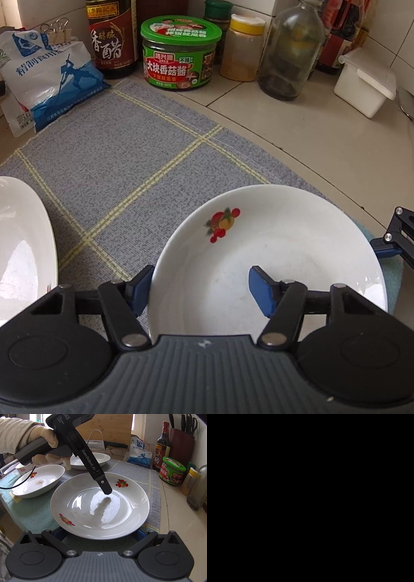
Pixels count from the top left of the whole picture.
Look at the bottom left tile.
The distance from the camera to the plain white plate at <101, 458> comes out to 39.1 centimetres.
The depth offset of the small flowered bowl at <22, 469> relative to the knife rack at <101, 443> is -14.8 centimetres.
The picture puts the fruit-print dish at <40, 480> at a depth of 27.5 centimetres.
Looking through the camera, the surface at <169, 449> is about 28.4 centimetres away.
